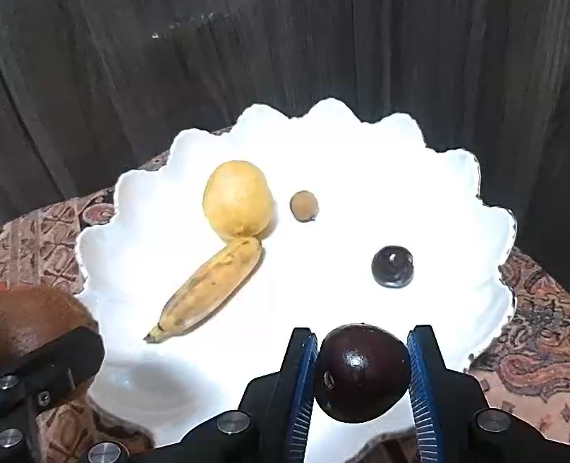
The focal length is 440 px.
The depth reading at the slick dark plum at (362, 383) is 9.6 cm.
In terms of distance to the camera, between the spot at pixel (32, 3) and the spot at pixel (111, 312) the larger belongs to the spot at pixel (32, 3).
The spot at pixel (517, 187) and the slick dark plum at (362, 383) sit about 33.2 cm from each other.
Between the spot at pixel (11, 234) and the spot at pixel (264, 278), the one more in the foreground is the spot at pixel (264, 278).
